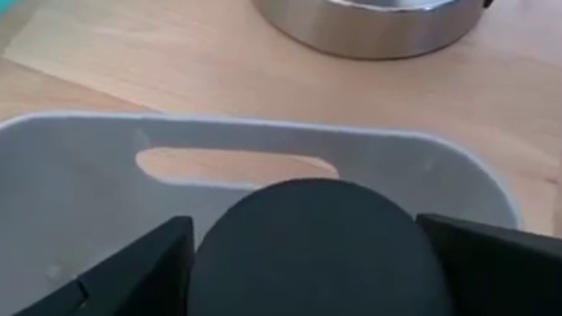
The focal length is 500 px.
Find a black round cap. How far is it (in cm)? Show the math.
Pixel: (321, 309)
Endpoints: (188, 305), (450, 305)
Size in the image = 450 - 188 = 262 px
Actual size ~ 4.2 cm
Distance = focal length * actual size / size in the image = 500 * 4.2 / 262 = 8.0 cm
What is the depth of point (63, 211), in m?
0.15
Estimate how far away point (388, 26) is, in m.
0.22
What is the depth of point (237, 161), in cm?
21.2
